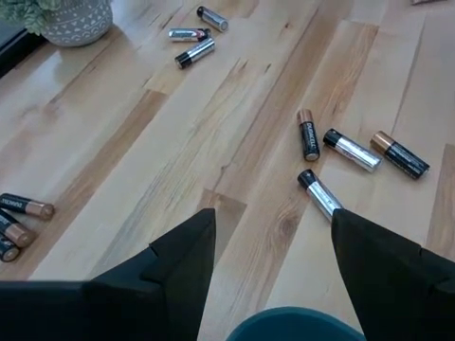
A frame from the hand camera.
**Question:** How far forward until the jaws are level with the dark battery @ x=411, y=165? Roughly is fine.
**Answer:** 5 inches

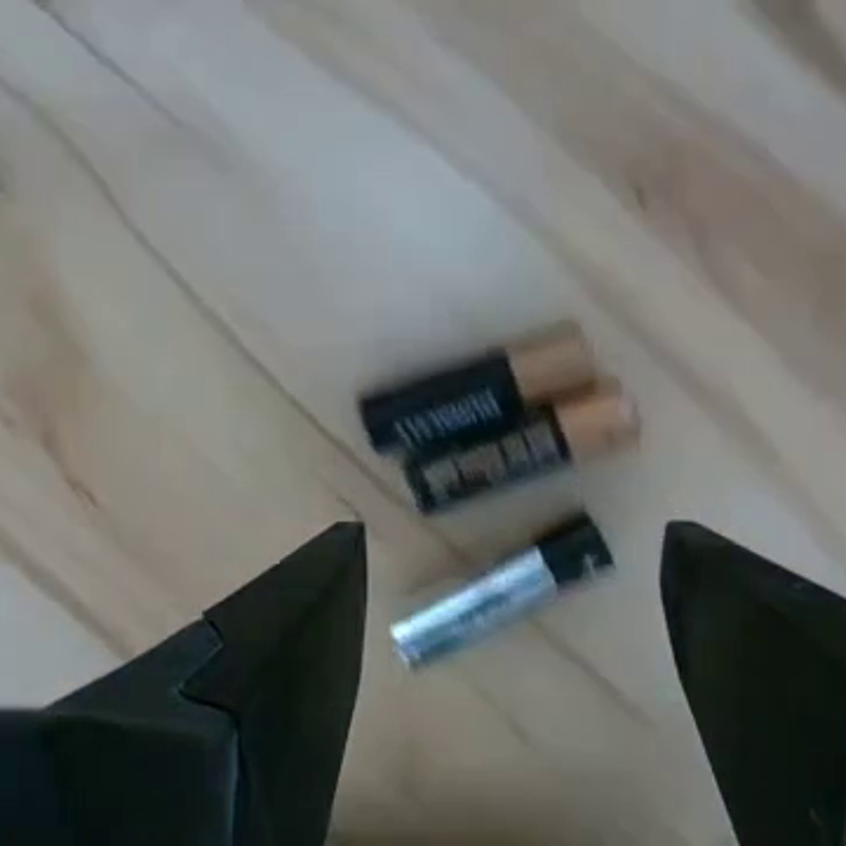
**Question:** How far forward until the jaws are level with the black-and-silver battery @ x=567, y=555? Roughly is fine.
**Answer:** 2 inches

